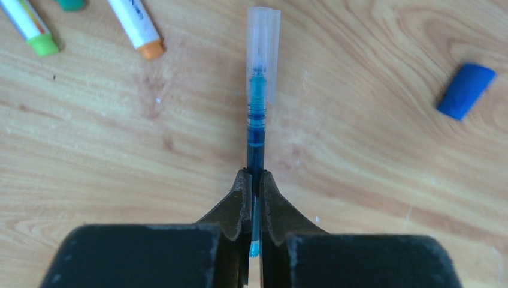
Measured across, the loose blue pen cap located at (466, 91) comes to 0.7 in.
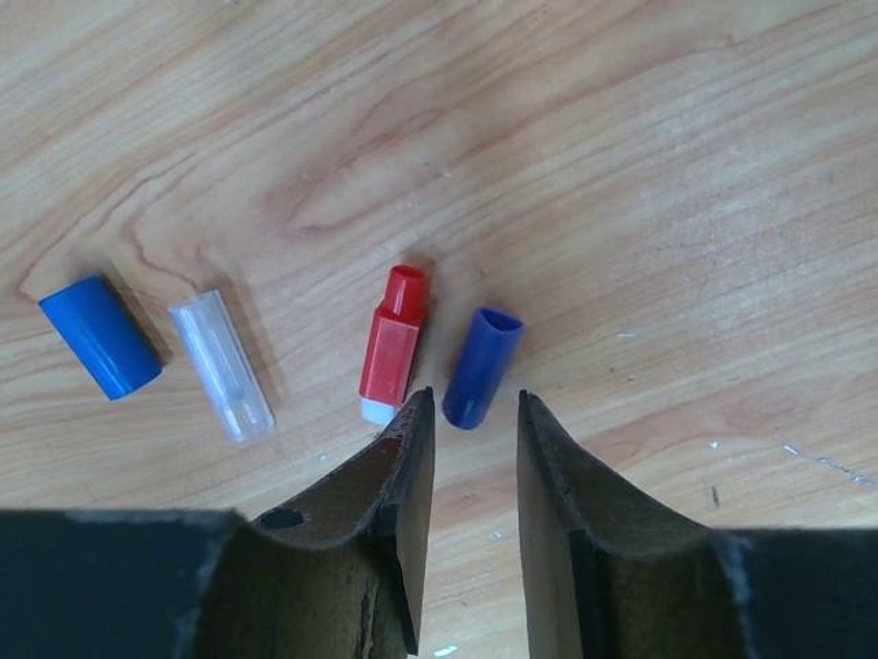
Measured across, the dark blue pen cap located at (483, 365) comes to 0.5 in.
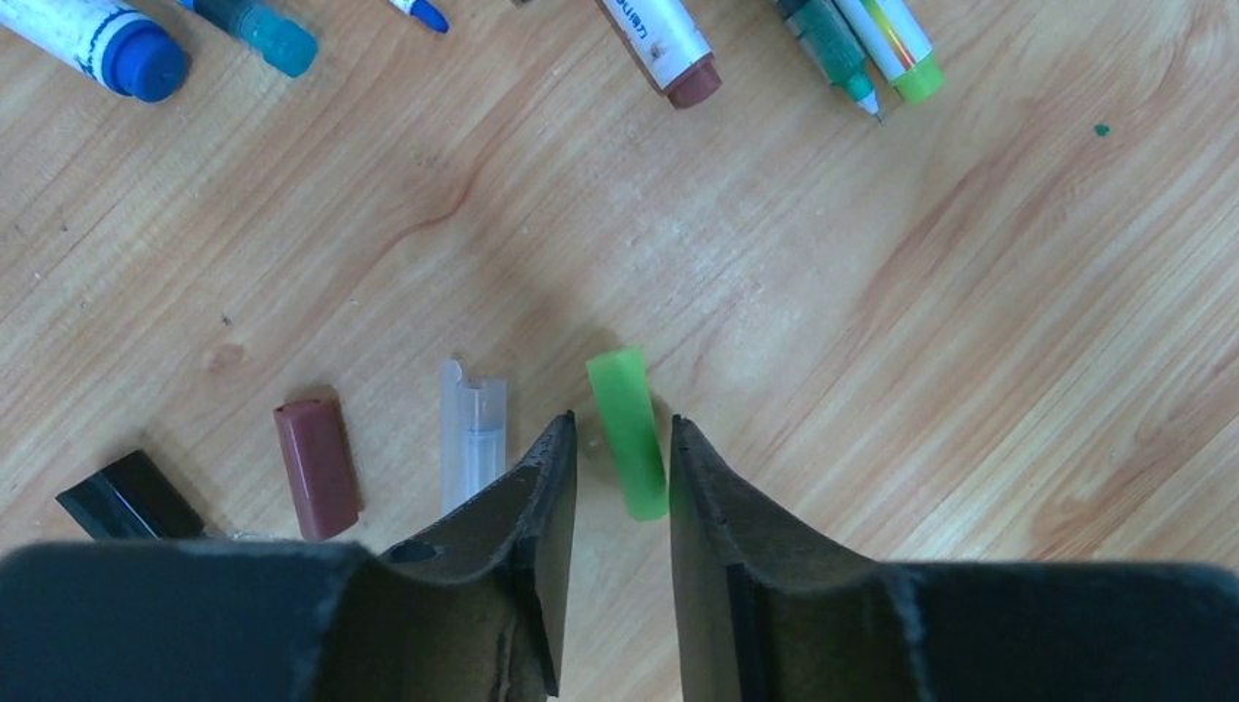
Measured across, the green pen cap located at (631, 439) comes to 0.5 in.
